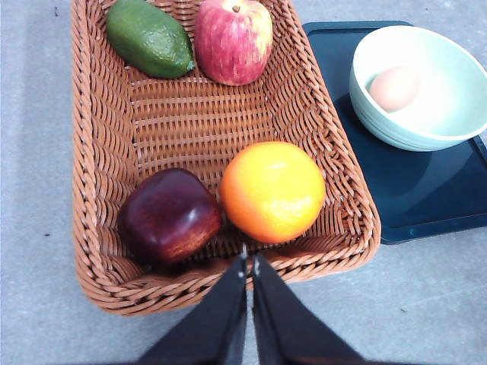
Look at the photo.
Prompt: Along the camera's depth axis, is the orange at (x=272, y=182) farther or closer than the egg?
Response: closer

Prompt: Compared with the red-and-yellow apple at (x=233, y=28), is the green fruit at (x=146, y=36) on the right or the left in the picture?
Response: left

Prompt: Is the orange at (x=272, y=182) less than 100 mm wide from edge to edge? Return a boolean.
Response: true

